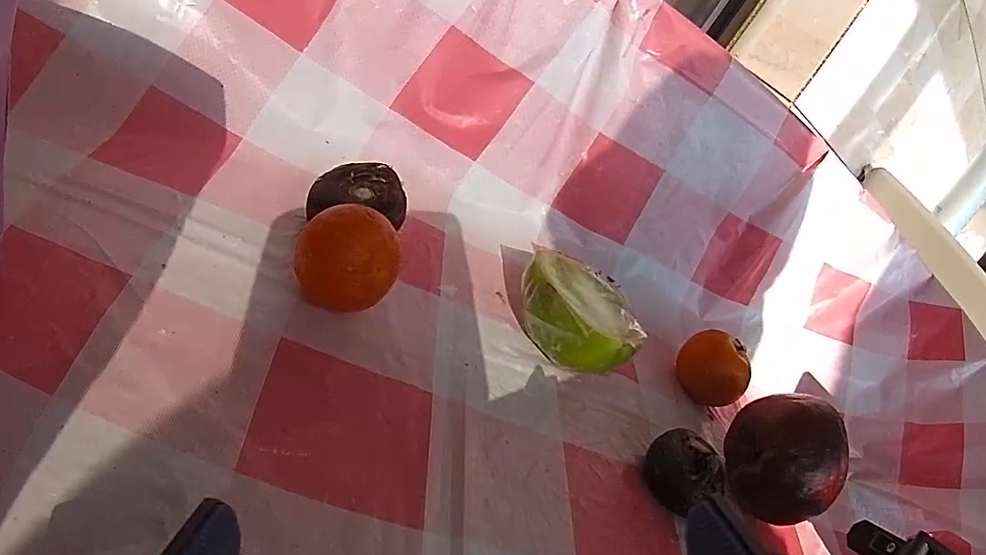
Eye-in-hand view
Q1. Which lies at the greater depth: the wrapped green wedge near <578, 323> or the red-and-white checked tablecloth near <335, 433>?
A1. The wrapped green wedge.

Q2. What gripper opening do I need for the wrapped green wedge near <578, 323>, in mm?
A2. About 58 mm.

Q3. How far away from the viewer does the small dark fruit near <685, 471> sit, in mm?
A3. About 208 mm.

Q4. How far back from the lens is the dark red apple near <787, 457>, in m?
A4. About 0.215 m.

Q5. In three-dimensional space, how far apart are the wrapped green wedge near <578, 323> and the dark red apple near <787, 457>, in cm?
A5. About 11.8 cm.

